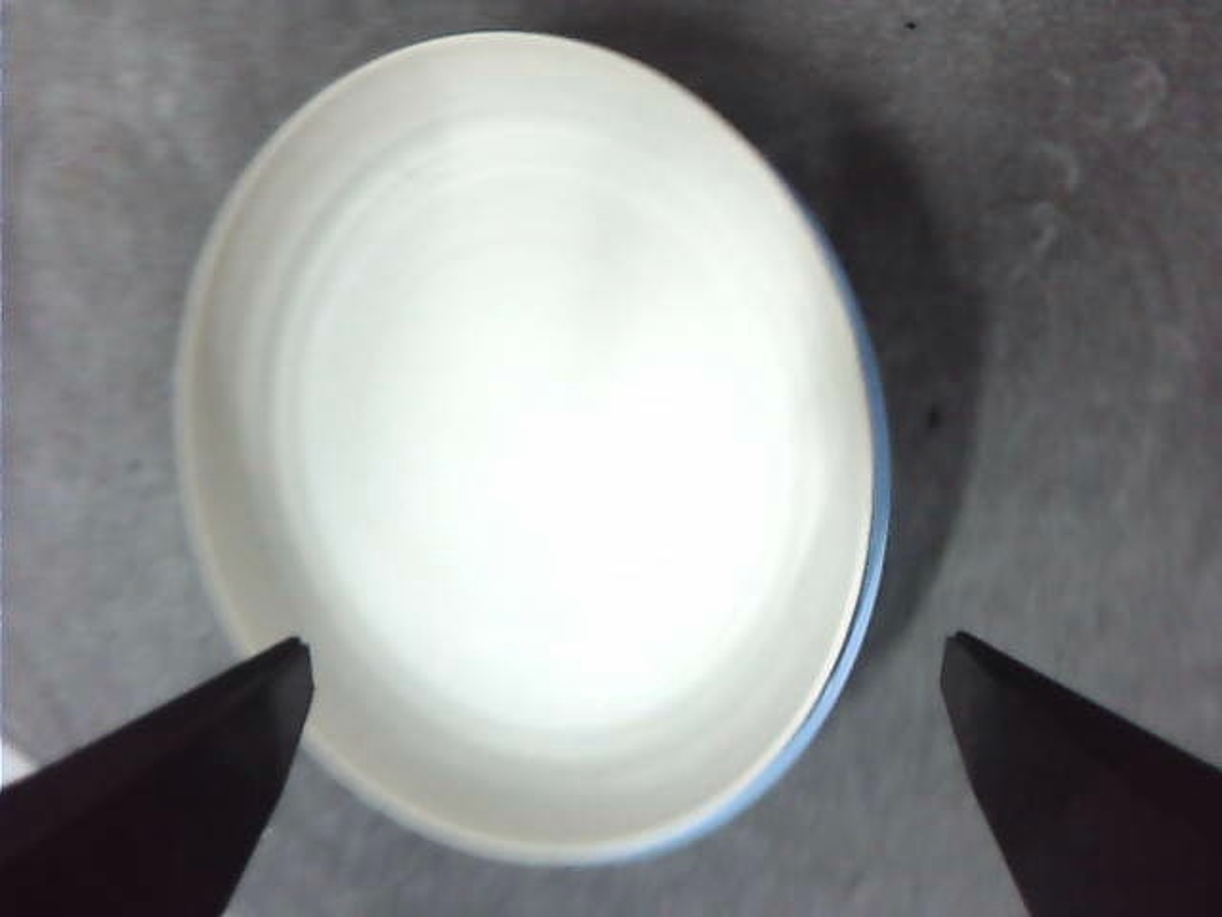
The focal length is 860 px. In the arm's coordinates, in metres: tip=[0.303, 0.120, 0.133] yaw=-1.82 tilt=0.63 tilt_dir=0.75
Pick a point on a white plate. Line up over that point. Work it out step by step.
White plate: at (527, 430)
Spot straight below the gripper: (824, 575)
Gap right in the image ≈ -0.090 m
Gap up in the image ≈ 0.031 m
Image right, in the arm's axes = (cos(yaw), sin(yaw)) = (cos(-1.82), sin(-1.82)) = (-0.247, -0.969)
Image up, in the arm's axes = (-sin(yaw), cos(yaw)) = (0.969, -0.247)
Move = gap right * image right + gap up * image up = -0.090 * (-0.247, -0.969) + 0.031 * (0.969, -0.247) = (0.052, 0.080) m
Target = tip + move = (0.303, 0.120) + (0.052, 0.080) = (0.355, 0.200) m
Distance to move = sqrt(0.052^2 + 0.080^2) = 0.095 m
Lined up before moving (within 0.02 m)? 0.095 >= 0.02, so no
